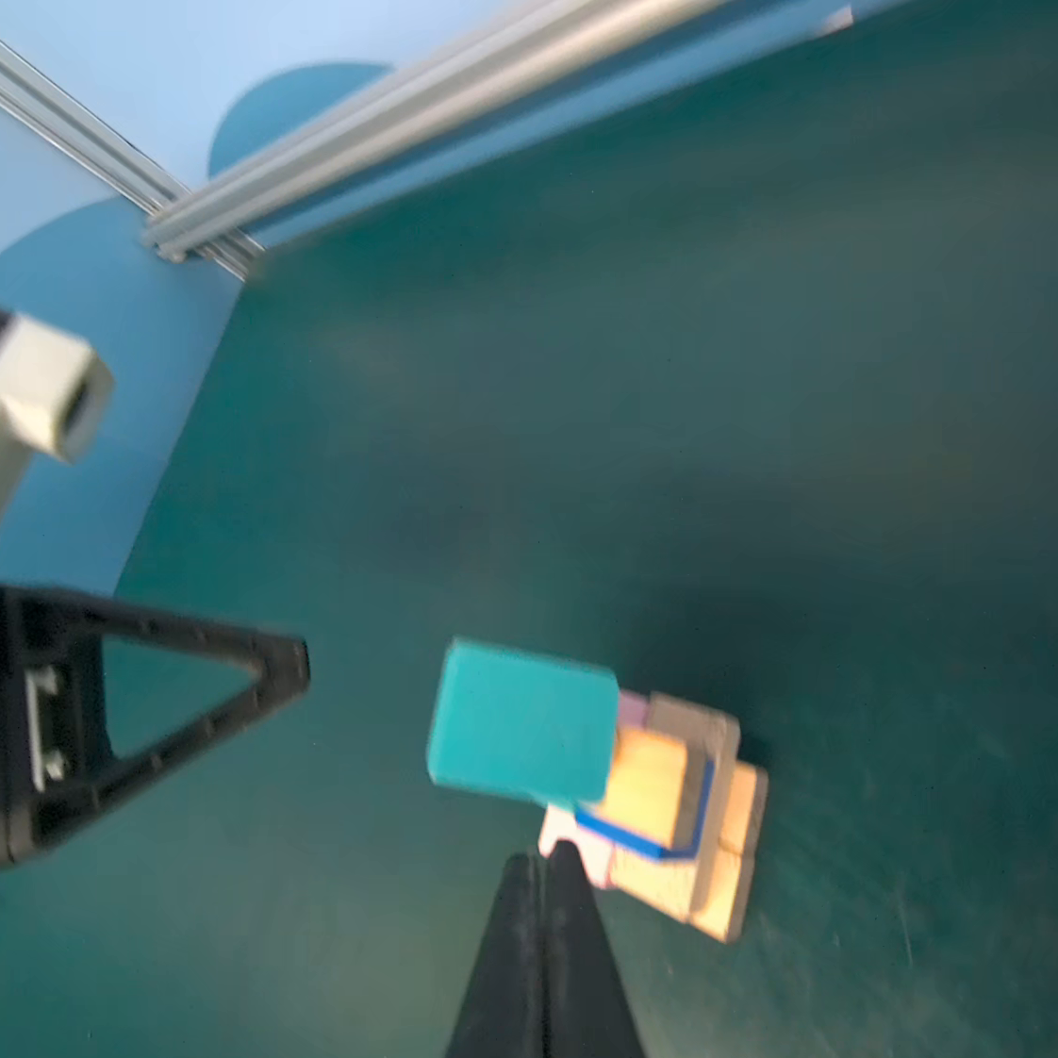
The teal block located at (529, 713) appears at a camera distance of 15.4 centimeters.
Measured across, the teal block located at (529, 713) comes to 4.4 centimeters.
